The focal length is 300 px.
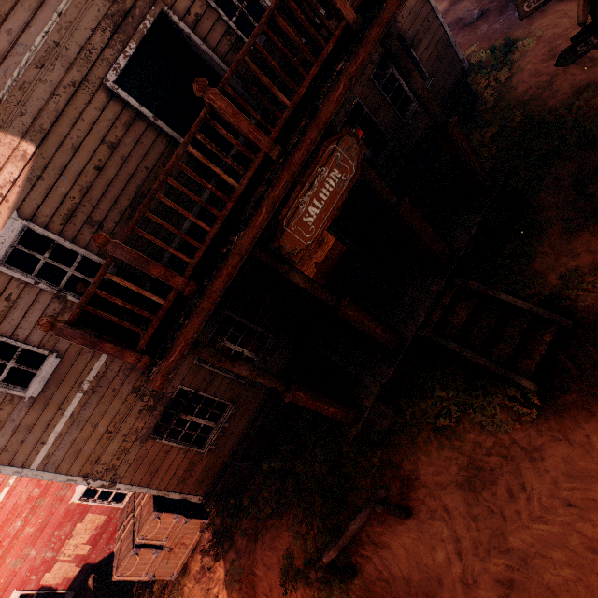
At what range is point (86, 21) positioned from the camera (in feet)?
15.9

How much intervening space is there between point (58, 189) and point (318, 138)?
183 inches

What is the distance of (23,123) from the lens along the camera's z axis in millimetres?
4793

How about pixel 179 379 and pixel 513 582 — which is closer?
pixel 513 582

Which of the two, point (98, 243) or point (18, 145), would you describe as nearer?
point (98, 243)

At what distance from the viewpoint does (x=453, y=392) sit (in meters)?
5.54

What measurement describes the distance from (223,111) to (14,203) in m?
4.30

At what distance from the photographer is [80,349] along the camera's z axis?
5859 mm

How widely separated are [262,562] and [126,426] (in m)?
4.45

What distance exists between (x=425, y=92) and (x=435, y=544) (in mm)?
7165

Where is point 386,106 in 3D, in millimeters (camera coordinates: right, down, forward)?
(2235, -4936, 7648)

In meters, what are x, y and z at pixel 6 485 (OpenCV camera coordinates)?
(-8.16, 5.19, 8.33)

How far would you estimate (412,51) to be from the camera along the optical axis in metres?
7.59

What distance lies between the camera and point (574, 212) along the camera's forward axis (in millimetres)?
5504

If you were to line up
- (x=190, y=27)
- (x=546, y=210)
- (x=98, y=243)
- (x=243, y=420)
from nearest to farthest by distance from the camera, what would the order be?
(x=98, y=243) → (x=190, y=27) → (x=546, y=210) → (x=243, y=420)

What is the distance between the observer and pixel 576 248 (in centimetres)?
519

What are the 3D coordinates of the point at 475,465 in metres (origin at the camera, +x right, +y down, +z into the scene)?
(2.83, 2.68, 4.81)

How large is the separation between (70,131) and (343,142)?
4.70 metres

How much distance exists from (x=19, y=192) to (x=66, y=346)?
2798 millimetres

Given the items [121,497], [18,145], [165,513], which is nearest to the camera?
[18,145]

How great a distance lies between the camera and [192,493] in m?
7.70

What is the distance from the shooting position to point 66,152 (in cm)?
511

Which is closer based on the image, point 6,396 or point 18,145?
point 18,145
